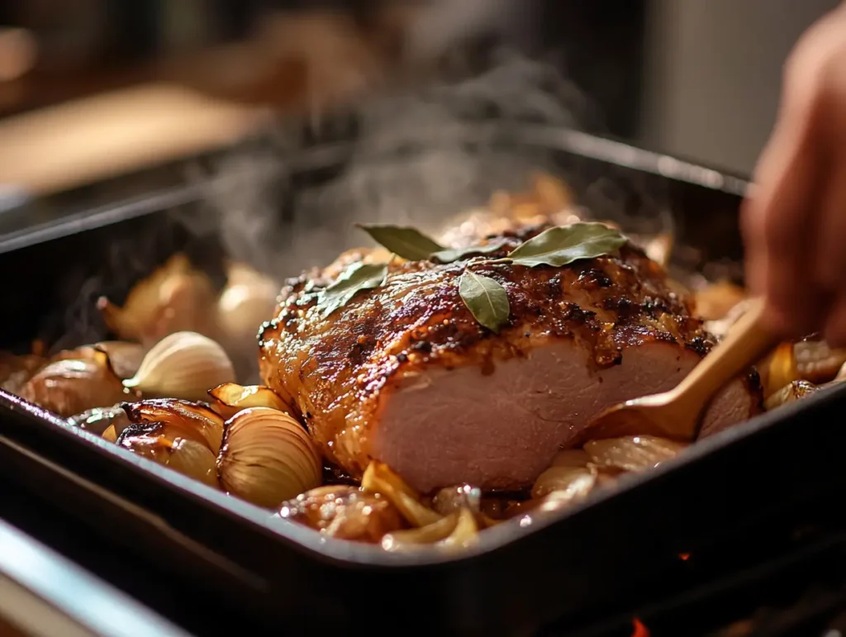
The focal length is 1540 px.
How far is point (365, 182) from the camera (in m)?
0.855
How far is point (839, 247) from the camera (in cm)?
46.6
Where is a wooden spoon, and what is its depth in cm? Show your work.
Position in the image: (692, 388)
Opposite edges: (587, 437), (768, 330)
Span in pixels = √((768 − 587)² + (437 − 330)²) = 210 px
Real span ≈ 7.4 cm
Distance = focal length × real span / span in pixels = 1540 × 7.4 / 210 = 54.3 cm
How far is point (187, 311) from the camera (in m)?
0.702
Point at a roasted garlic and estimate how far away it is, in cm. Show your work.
Position in the image: (182, 367)
Opposite edges: (124, 381), (228, 358)
Span in pixels = √((228 − 124)² + (381 − 358)²) = 107 px
Real span ≈ 4.3 cm
Distance = focal length × real span / span in pixels = 1540 × 4.3 / 107 = 61.9 cm
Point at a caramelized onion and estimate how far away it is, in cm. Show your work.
Position in the image: (344, 514)
Opposite edges: (282, 505), (402, 520)
Span in pixels = √((402 − 282)² + (520 − 505)²) = 121 px
Real span ≈ 4.0 cm
Distance = focal length × real span / span in pixels = 1540 × 4.0 / 121 = 50.9 cm
